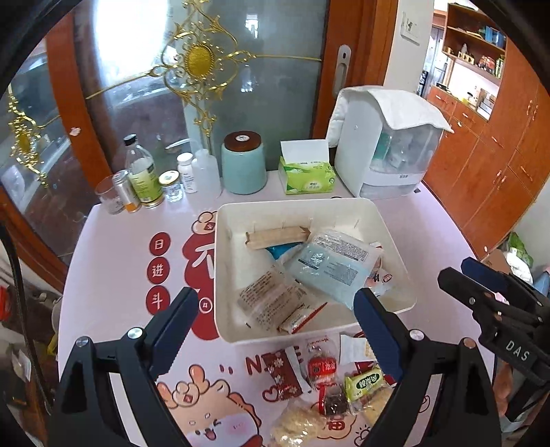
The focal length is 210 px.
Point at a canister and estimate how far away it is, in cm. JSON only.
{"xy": [243, 165], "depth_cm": 45.8}
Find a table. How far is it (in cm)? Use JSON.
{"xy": [440, 241], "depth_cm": 46.4}
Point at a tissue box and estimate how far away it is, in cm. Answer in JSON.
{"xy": [307, 175], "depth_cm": 49.6}
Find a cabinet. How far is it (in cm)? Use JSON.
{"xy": [388, 144], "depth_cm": 40.1}
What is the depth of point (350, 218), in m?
0.451
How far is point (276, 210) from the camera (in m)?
0.408
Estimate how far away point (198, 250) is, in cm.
42.1
